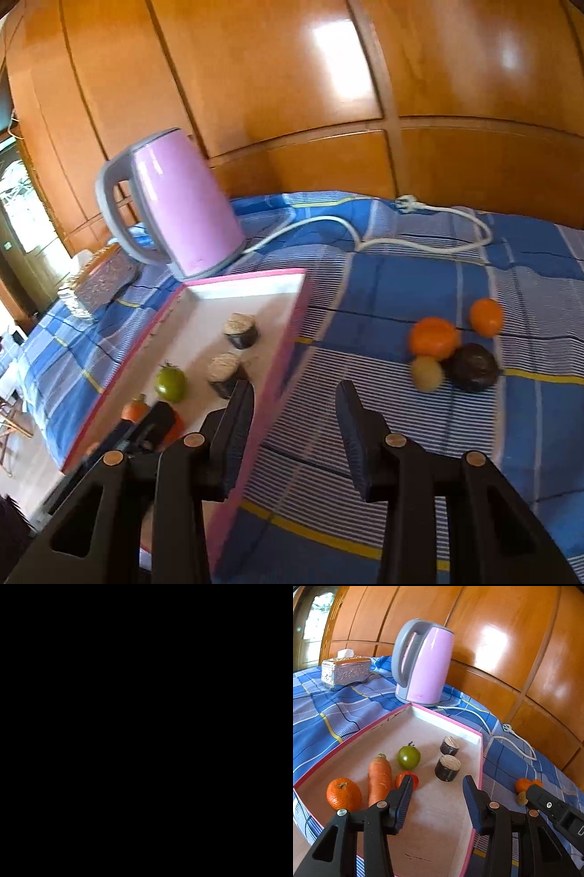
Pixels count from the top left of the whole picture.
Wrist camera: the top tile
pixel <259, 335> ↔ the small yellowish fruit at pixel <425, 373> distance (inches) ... 7
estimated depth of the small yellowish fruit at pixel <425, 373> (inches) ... 7
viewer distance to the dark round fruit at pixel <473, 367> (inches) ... 7
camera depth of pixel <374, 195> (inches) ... 18
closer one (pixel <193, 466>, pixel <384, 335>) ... pixel <193, 466>
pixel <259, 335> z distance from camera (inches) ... 11
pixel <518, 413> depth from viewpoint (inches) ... 6
